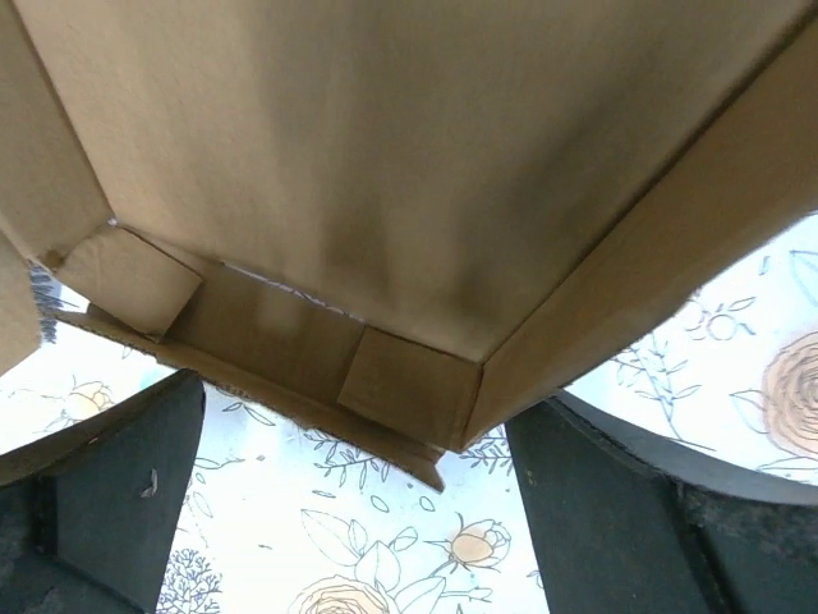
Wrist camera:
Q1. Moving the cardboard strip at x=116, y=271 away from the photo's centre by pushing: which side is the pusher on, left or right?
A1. Right.

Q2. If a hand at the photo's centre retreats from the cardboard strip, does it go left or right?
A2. Right.

